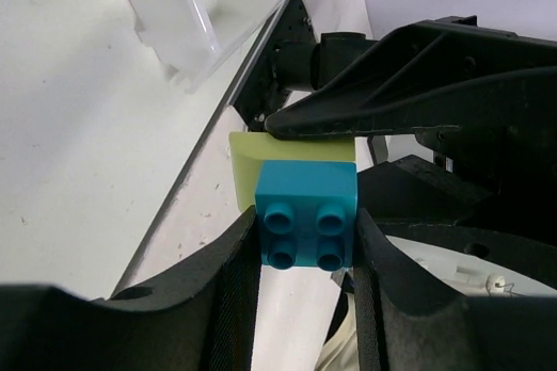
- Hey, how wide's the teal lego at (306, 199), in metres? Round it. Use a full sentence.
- A grasp on the teal lego at (306, 199) requires a jaw opening of about 0.03 metres.
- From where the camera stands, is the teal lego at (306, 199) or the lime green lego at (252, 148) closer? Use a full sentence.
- In this photo, of the teal lego at (306, 199) and the lime green lego at (252, 148), the one closer to the camera is the teal lego.
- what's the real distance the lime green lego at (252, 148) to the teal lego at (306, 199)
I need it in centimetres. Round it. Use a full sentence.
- The real-world distance between the lime green lego at (252, 148) and the teal lego at (306, 199) is approximately 3 centimetres.
